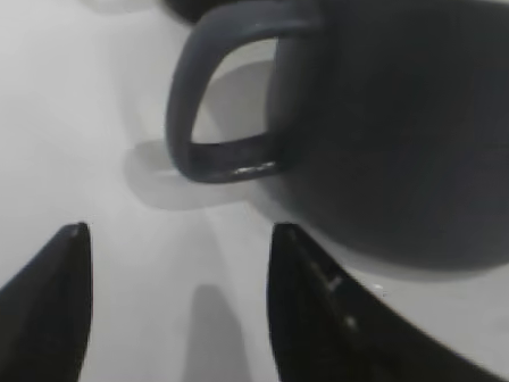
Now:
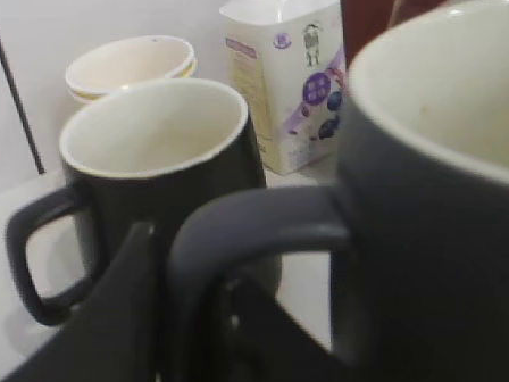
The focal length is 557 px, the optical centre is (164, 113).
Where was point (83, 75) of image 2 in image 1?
out of view
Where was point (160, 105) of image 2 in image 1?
out of view
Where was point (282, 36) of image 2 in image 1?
out of view
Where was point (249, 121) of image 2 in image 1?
out of view
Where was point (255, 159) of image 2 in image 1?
out of view
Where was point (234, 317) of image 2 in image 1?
on the gripper
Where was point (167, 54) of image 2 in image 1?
out of view
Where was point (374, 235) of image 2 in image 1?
on the gripper
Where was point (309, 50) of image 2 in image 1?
out of view
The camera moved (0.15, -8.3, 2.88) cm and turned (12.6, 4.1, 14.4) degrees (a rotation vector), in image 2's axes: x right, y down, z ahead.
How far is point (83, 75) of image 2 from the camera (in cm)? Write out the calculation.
In image 1: out of view, so can't triangulate
Depth by eye ≈ 31.0 cm
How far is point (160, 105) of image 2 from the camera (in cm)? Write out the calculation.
In image 1: out of view, so can't triangulate
Depth by eye ≈ 26.9 cm
